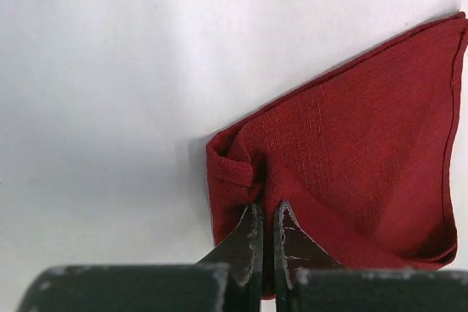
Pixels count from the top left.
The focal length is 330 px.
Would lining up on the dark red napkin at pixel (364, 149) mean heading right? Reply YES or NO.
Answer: YES
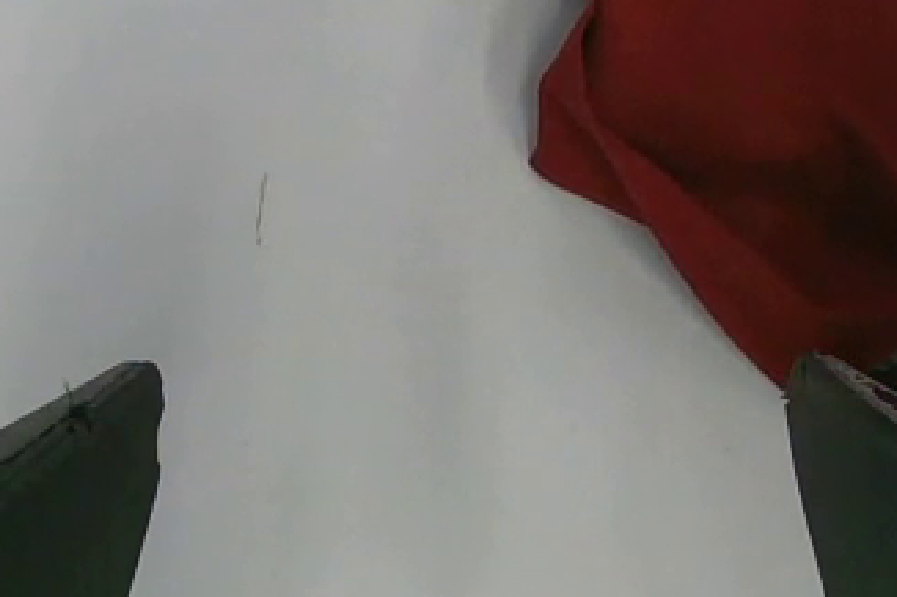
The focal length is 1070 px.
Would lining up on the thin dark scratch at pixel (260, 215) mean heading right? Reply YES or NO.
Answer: NO
